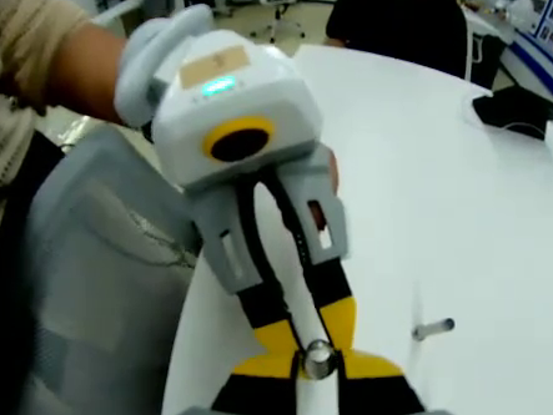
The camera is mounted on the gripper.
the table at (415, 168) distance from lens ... 314 mm
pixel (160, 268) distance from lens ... 304 mm
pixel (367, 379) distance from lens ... 70 mm
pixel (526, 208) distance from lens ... 268 mm
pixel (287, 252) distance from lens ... 262 mm
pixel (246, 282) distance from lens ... 134 mm
